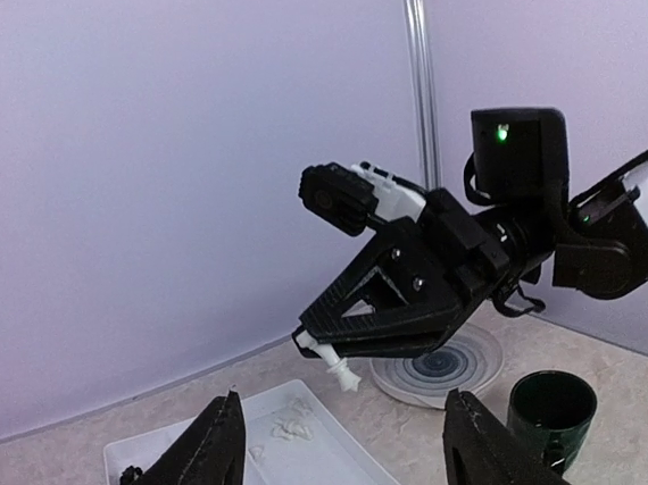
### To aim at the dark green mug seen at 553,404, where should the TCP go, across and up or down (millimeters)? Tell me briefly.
The move is 227 mm right and 247 mm down.

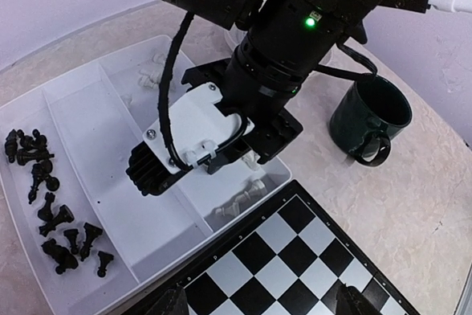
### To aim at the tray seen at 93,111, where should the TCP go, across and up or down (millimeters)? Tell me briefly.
The move is 202 mm left and 9 mm up.

